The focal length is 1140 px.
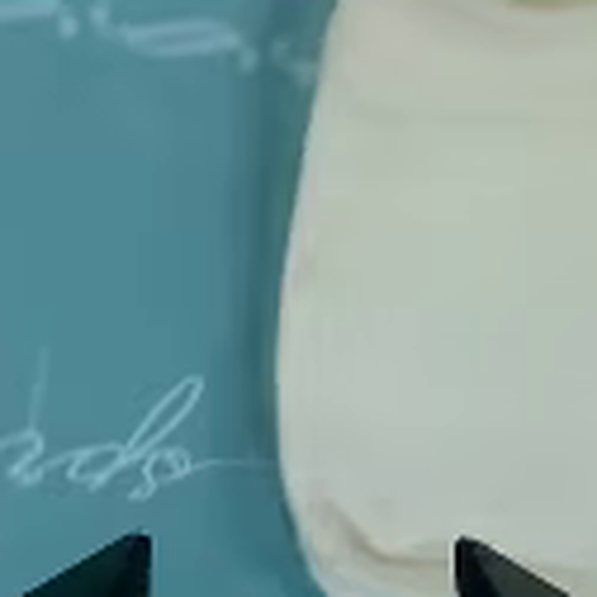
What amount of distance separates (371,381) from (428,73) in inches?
3.24

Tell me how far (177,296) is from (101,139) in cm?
4.3

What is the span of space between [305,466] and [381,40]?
0.389 feet

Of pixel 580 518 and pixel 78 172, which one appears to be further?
pixel 580 518

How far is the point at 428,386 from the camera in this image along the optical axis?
0.959 ft

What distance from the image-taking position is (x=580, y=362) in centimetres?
29.4

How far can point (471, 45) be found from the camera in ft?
0.789

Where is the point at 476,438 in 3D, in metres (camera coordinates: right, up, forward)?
(0.048, -0.038, 0.305)

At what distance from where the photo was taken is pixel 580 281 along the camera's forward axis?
0.279 meters

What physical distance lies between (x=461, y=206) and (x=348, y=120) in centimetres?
3.5

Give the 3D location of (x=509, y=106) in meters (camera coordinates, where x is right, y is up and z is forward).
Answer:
(0.046, 0.041, 0.250)

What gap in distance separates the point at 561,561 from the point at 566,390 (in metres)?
0.070

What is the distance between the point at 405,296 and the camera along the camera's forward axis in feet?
0.901

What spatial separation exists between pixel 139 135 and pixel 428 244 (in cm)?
7.1

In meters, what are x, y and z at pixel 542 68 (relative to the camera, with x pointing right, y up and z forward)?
(0.052, 0.049, 0.246)

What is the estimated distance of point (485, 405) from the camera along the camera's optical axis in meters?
0.298

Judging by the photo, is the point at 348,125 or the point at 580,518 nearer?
the point at 348,125

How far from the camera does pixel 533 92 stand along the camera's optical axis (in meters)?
0.249

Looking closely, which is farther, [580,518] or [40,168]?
[580,518]

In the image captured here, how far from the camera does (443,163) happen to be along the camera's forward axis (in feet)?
0.838

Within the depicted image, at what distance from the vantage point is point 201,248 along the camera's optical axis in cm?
25.9
